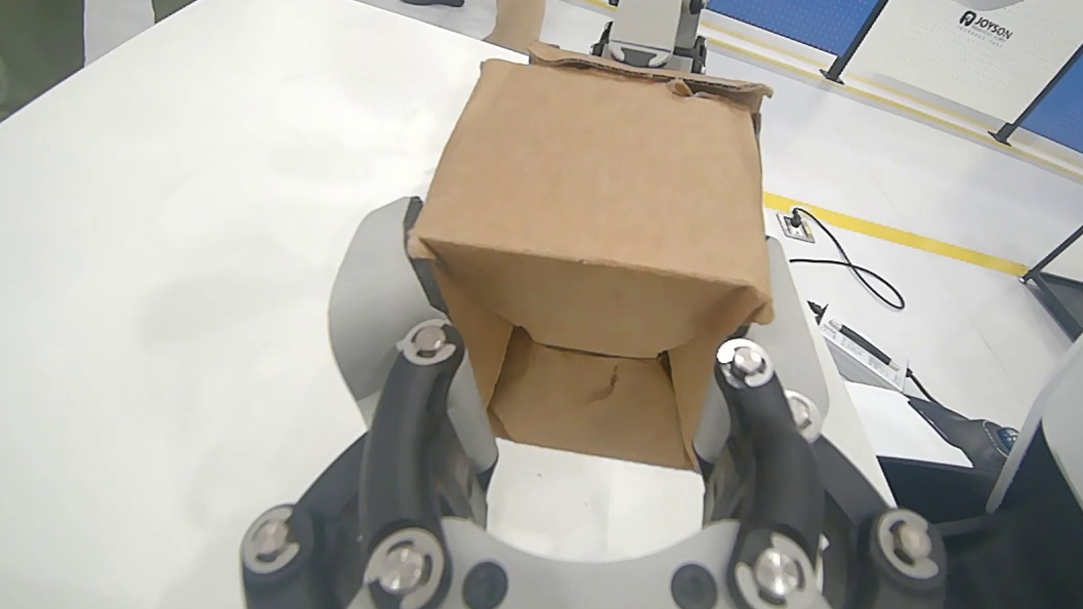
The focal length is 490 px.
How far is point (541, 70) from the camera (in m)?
0.131
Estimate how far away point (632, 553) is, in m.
0.232
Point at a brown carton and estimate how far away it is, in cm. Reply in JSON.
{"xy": [588, 228], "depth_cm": 10.2}
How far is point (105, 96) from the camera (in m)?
0.320
